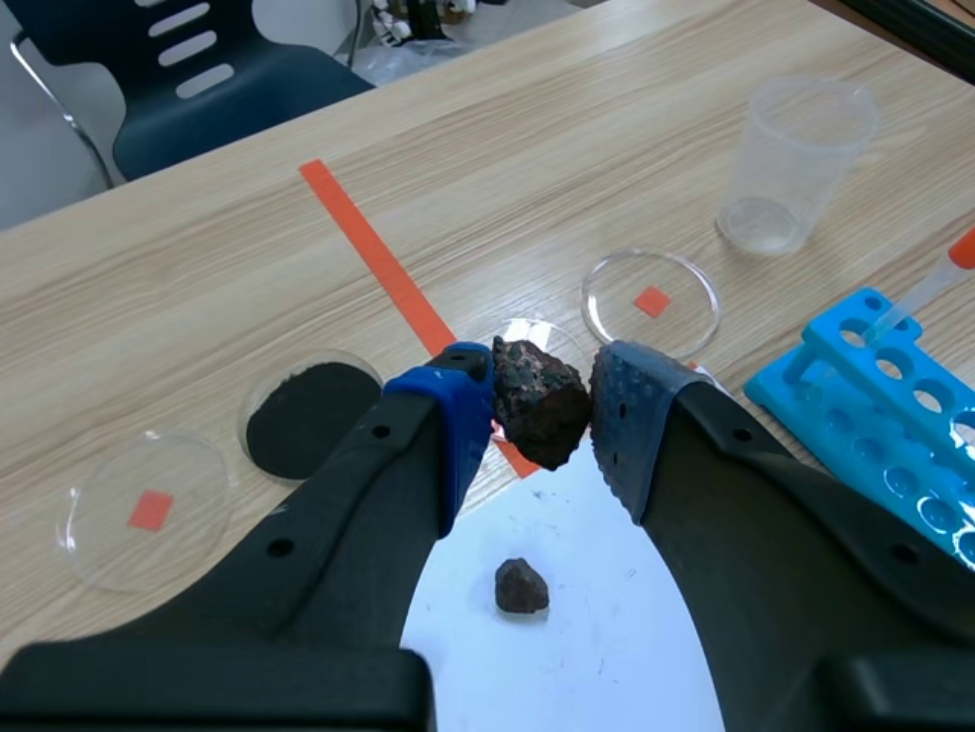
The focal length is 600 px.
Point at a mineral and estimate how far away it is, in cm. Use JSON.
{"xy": [538, 394], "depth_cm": 13.7}
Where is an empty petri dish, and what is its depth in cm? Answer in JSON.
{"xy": [140, 508], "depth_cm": 33.4}
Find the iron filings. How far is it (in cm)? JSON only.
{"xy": [310, 421], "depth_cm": 35.9}
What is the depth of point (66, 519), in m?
0.33
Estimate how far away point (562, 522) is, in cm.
32.5
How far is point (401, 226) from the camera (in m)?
0.45
